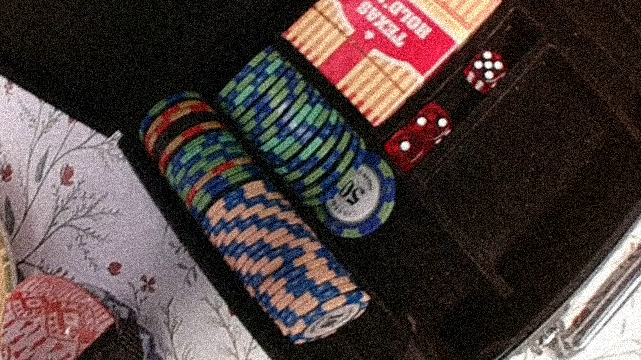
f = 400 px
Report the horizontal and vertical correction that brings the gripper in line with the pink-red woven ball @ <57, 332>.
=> 135 mm left and 118 mm down.
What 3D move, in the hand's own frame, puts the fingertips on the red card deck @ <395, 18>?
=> You'd move 59 mm right, 61 mm up and 122 mm forward.
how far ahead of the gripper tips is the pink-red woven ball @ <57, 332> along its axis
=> That'd be 77 mm.
